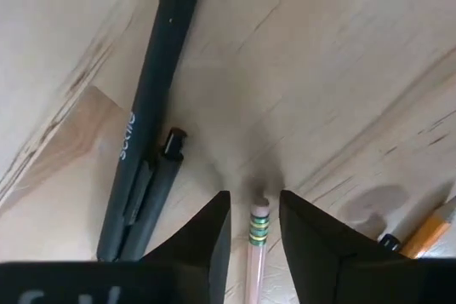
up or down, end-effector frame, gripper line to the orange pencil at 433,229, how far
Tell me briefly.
A correction of 12 mm down.
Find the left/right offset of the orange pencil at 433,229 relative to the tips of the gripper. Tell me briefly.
71 mm to the right, roughly.
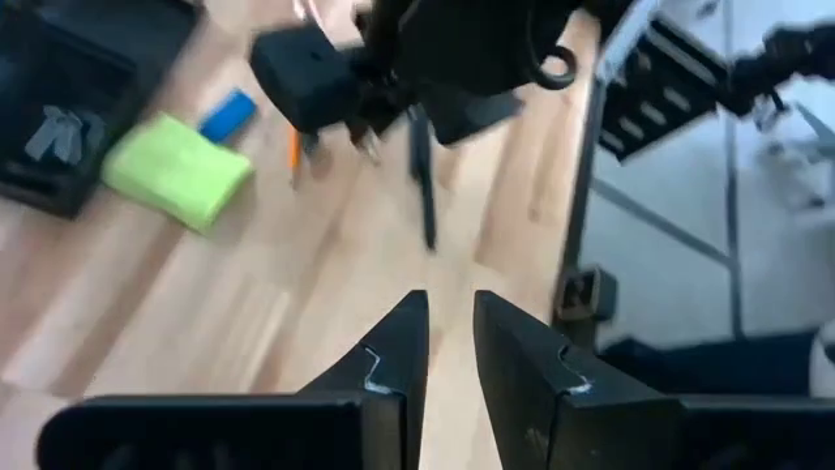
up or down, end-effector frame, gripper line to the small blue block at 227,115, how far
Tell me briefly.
A correction of 33 mm up.
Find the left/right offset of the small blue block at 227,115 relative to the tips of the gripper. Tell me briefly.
165 mm to the left, roughly.
